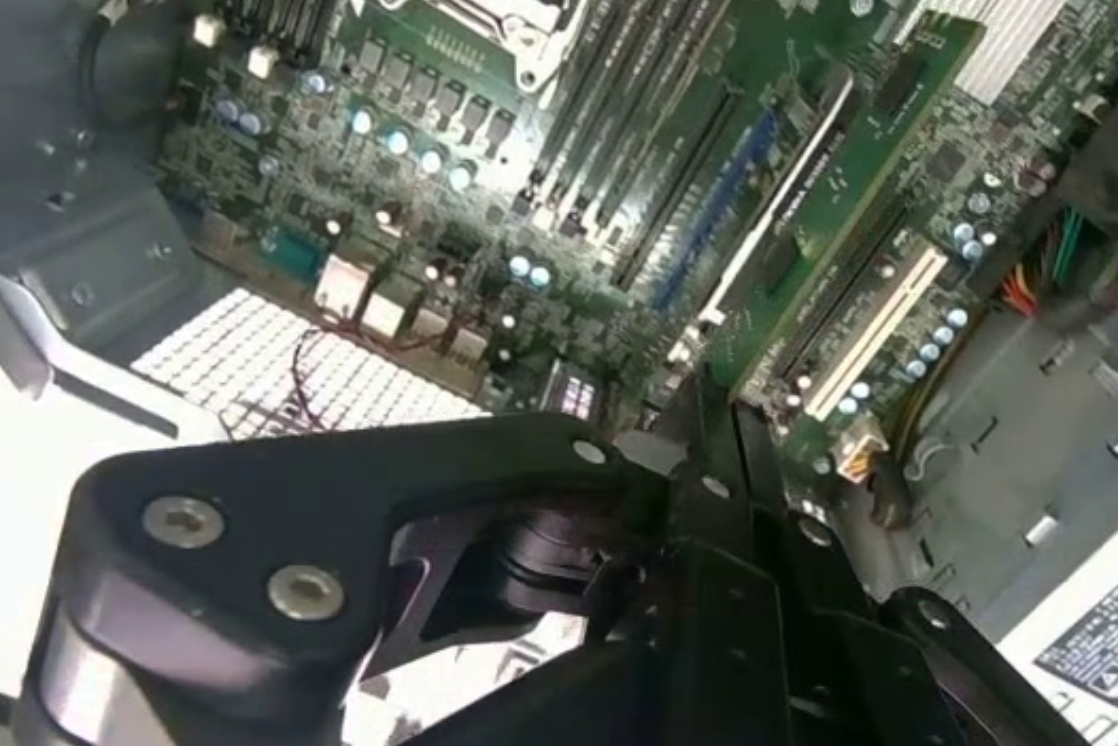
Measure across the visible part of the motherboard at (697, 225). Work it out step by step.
True size ≈ 32.4 cm
Endpoints: (198, 225), (1031, 225)
Size in the image = 1031 - 198 = 833 px
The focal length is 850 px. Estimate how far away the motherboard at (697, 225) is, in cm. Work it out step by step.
Depth = focal length * true size / size in the image = 850 * 32.4 / 833 = 33.1 cm
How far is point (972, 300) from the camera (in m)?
0.35
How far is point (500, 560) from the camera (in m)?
0.11
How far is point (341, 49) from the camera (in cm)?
31.3
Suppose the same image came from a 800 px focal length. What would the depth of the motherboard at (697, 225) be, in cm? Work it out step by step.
Depth = focal length * true size / size in the image = 800 * 32.4 / 833 = 31.1 cm
